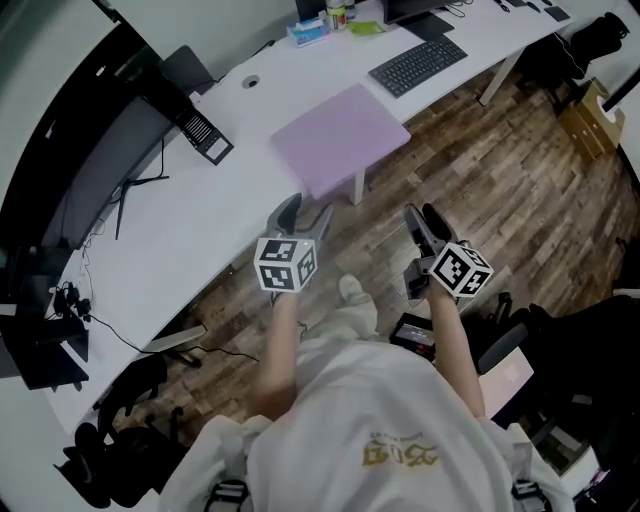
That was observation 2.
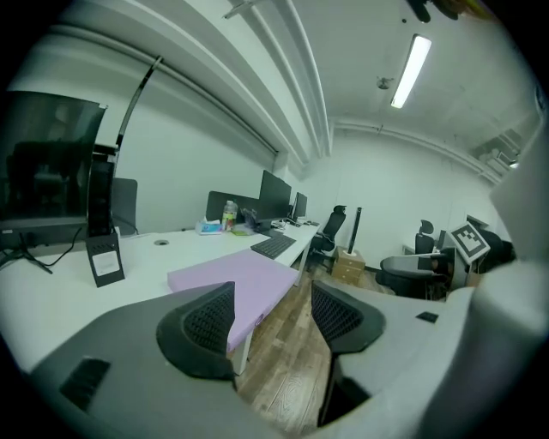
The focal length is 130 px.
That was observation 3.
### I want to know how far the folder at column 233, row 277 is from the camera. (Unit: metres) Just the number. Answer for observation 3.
0.32

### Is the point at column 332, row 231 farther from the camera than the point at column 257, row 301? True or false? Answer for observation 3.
True.

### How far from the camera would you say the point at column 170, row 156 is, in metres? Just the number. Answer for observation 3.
0.66

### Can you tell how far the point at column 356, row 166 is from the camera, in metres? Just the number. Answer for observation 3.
2.26

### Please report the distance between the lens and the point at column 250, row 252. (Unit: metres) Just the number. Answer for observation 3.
0.50

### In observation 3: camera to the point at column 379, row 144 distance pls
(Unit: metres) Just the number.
2.04

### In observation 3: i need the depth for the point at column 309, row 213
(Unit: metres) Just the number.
2.59

